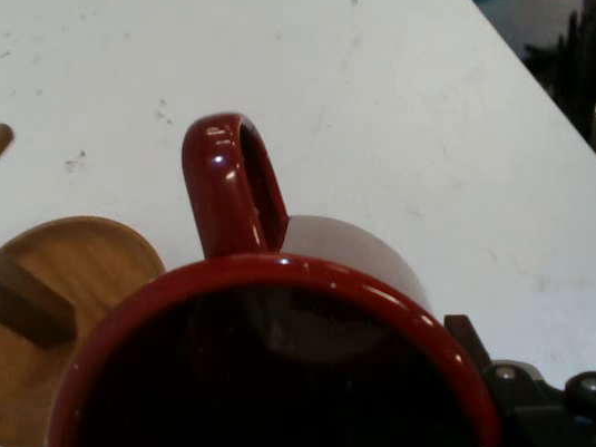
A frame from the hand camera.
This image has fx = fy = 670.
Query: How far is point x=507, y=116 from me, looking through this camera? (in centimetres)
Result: 41.7 cm
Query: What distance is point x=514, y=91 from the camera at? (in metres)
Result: 0.426 m
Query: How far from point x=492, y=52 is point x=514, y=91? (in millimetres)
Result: 36 mm
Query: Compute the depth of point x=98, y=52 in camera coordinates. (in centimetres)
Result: 54.8 cm
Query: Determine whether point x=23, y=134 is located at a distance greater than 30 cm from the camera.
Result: yes
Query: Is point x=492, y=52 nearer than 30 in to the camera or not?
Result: yes
